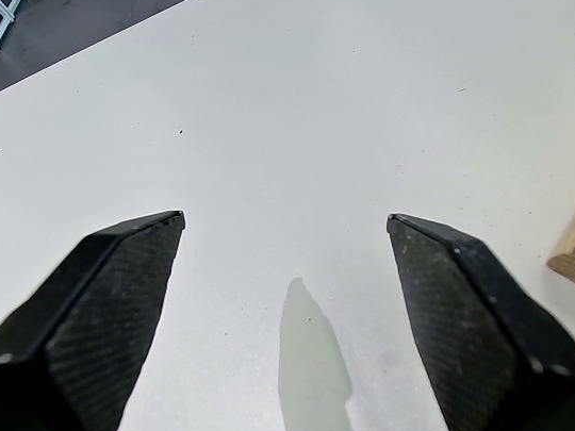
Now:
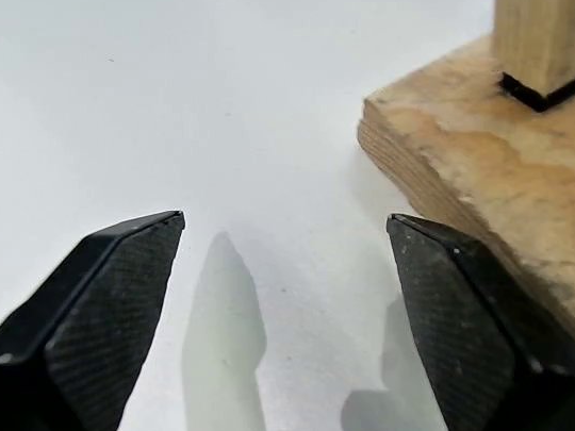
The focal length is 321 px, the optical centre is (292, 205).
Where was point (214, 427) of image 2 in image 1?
hidden
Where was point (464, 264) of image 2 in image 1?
on the gripper
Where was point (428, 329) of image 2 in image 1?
on the gripper
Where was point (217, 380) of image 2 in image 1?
hidden
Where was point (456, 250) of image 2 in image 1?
on the gripper
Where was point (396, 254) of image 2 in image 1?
on the gripper
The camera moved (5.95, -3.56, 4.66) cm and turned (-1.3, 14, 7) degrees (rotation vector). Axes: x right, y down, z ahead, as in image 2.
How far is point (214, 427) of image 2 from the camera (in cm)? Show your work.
In image 1: hidden, so can't triangulate
Depth ≈ 8.8 cm
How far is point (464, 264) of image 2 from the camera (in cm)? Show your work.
In image 1: it moves with the camera, so can't triangulate
Depth ≈ 6.2 cm
